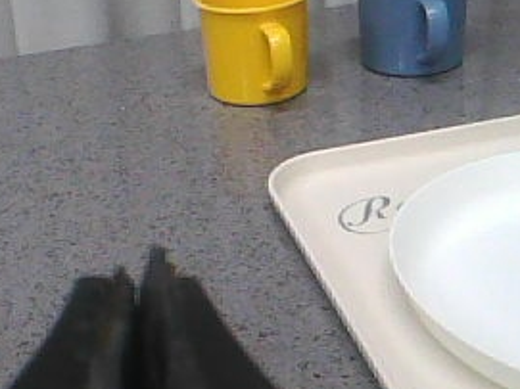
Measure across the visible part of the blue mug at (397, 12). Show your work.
True span ≈ 6.7 cm
Endpoints: (359, 12), (465, 12)
Span in the image = 465 - 359 = 106 px
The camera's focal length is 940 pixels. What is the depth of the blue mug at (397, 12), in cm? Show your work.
Distance from the camera = focal length * true span / span in the image = 940 * 6.7 / 106 = 59.4 cm
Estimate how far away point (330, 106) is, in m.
0.608
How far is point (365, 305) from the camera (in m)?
0.407
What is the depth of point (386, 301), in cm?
40.8
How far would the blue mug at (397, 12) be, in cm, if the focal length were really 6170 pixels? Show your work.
Distance from the camera = focal length * true span / span in the image = 6170 * 6.7 / 106 = 390.0 cm
